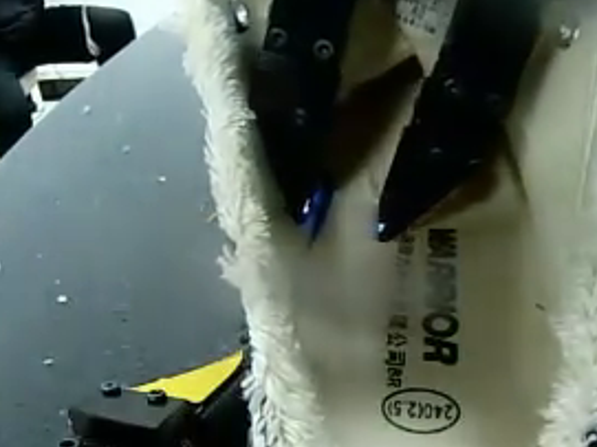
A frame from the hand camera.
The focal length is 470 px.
How far is the spot at <305, 122> from where the picture was taken? In centimetres, please.

~12.2 cm.

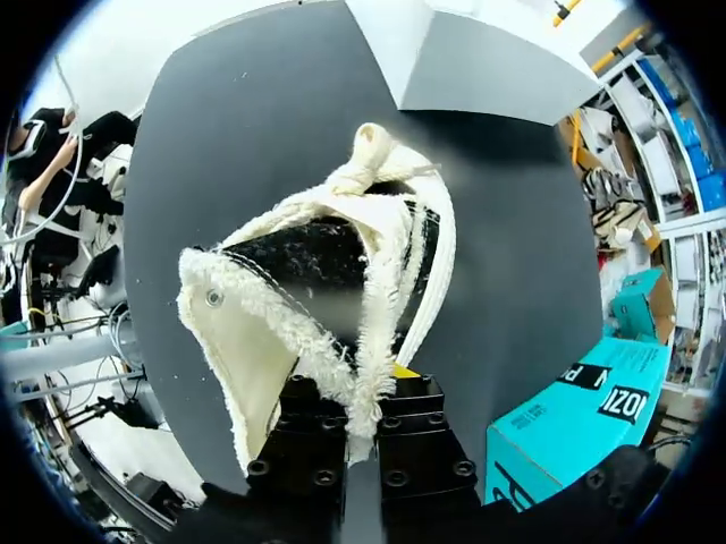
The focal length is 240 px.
How far is the spot at <509, 115> from where the picture was taken? In centimetres, please.

~23.9 cm.

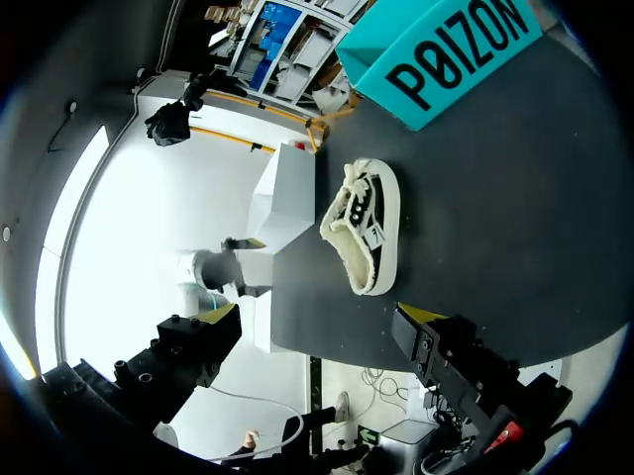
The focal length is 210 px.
How far is the spot at <299, 136> from where the picture was taken? In centimetres, please.

~232.7 cm.

